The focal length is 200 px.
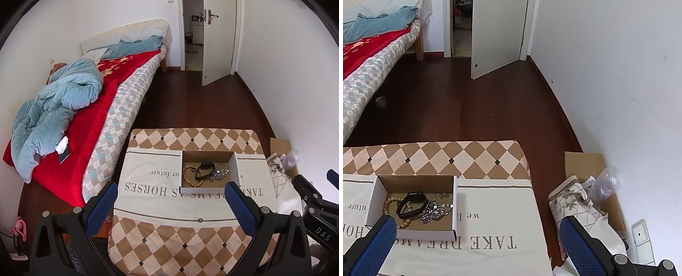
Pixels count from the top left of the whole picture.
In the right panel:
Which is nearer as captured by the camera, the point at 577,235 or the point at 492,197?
the point at 577,235

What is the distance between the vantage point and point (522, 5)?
169.7 centimetres

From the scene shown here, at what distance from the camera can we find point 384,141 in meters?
1.06

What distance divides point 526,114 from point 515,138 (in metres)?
0.28

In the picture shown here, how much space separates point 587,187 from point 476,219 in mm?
645

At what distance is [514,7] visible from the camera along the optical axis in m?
1.63

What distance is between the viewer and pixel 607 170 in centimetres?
82.2

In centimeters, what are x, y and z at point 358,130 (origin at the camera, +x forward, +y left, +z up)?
(108.0, 107.3, 8.4)

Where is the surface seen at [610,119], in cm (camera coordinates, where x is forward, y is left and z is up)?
(91.8, -50.4, 10.2)

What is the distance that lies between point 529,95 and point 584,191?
42.77 inches

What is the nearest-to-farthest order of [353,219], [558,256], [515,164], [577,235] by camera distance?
[577,235] < [353,219] < [515,164] < [558,256]

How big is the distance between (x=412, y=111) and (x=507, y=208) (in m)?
1.18

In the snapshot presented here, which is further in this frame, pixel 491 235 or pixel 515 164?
pixel 515 164

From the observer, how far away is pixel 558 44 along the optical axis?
1.46 meters

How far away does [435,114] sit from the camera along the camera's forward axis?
1.31m

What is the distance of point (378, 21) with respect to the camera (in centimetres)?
126.9

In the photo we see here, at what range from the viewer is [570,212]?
71.8 centimetres
